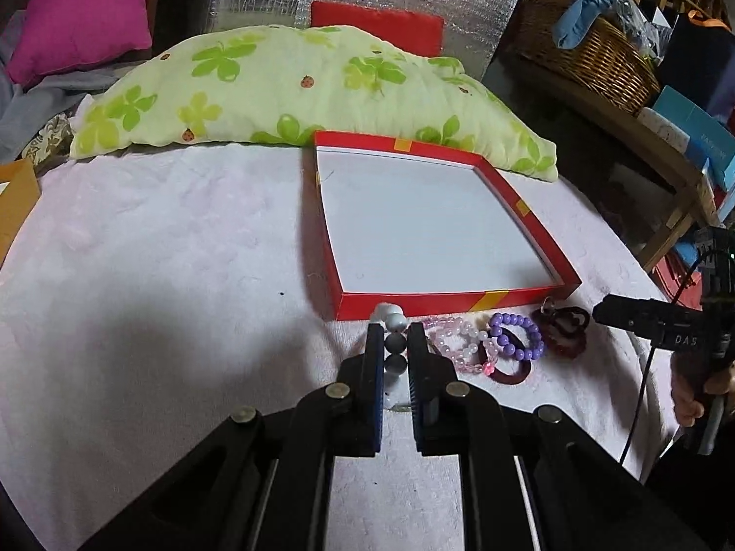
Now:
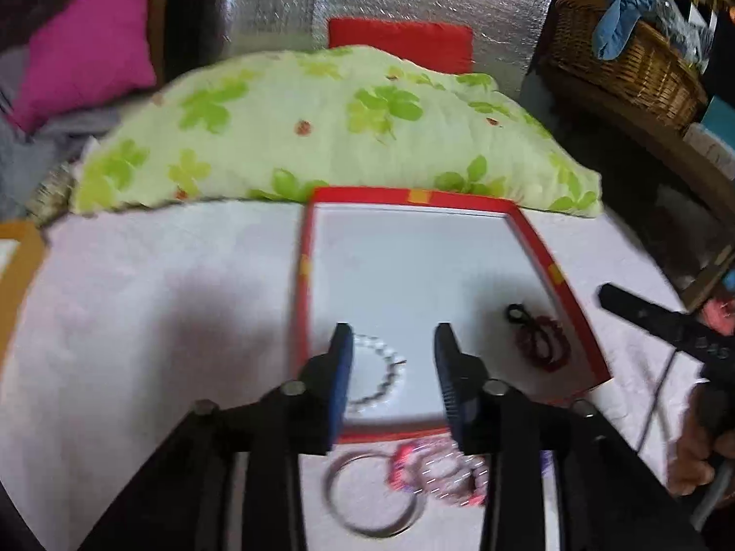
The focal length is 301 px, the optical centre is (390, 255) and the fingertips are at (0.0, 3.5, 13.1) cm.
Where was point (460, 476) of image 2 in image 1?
[470, 350]
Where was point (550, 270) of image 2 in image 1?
[516, 206]
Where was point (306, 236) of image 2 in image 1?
[314, 164]
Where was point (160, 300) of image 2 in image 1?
[172, 217]
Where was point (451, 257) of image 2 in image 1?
[433, 192]
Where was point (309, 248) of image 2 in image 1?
[315, 177]
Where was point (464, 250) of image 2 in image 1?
[443, 189]
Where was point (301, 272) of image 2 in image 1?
[312, 196]
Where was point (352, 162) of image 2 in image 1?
[348, 113]
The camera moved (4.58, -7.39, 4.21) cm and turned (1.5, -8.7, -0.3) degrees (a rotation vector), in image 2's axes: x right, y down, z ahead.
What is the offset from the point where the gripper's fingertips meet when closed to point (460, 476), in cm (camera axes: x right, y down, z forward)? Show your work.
Same point in image 1: (470, 350)
Lens distortion: too large to triangulate
Depth by eye ≈ 16.8 cm
Right of the camera ≈ 5.0 cm
Down from the camera ≈ 15.7 cm
Offset = (right, down, depth) - fingertips = (5.0, 15.7, 16.8) - (0.0, 3.5, 13.1) = (5.0, 12.2, 3.7) cm
Would the fingertips close on that exact spot? no
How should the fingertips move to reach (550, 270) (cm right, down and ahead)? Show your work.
Same point in image 1: (516, 206)
Lens distortion: too large to triangulate
Depth by eye ≈ 31.7 cm
Right of the camera ≈ 18.7 cm
Down from the camera ≈ 1.8 cm
Offset = (right, down, depth) - fingertips = (18.7, 1.8, 31.7) - (0.0, 3.5, 13.1) = (18.7, -1.7, 18.6) cm
Would the fingertips close on that exact spot? no
